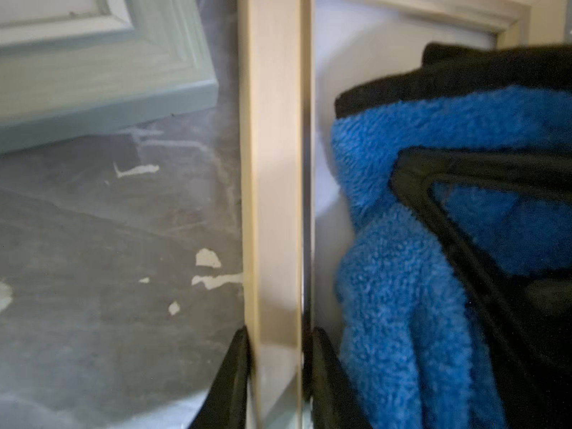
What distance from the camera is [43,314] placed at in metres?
0.076

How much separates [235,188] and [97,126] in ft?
0.154

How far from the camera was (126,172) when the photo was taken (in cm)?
7.9

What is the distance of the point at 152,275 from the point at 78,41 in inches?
2.73

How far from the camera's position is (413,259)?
0.072 m

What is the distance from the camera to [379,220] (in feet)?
0.274

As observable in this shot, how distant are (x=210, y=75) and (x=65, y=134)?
0.047 metres

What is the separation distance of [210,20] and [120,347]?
114mm

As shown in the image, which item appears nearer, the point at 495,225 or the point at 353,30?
the point at 495,225

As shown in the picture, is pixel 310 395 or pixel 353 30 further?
pixel 353 30

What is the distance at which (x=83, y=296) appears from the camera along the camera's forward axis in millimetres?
79

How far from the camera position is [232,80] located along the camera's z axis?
0.086m

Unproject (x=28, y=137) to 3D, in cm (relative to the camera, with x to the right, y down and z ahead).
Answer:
(-7.3, -2.1, 6.4)

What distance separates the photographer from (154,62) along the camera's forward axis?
2.56 inches

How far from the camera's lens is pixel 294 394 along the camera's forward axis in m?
0.066

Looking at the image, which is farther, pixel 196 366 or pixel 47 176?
pixel 196 366

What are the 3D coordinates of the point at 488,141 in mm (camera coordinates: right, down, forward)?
(51, -18, 63)
